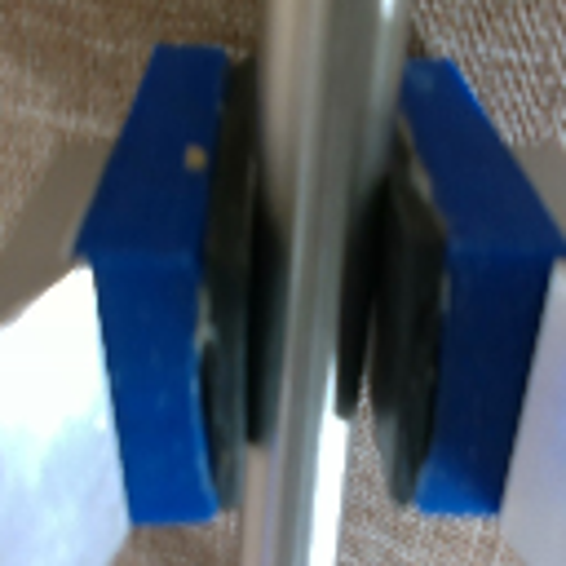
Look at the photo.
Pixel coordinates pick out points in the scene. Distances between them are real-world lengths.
How far do you reckon pixel <15, 64> is from pixel <6, 112>? Round it. about 1 cm
Estimate the distance from the camera to pixel <68, 50>. Round it. about 13 cm
Give me the depth of pixel <37, 139>. Round it. about 14 cm
distance camera pixel <64, 121>
Round it. about 14 cm
How far apart are pixel <64, 121> and pixel <6, 174> in real space, point to point? Round it. about 2 cm
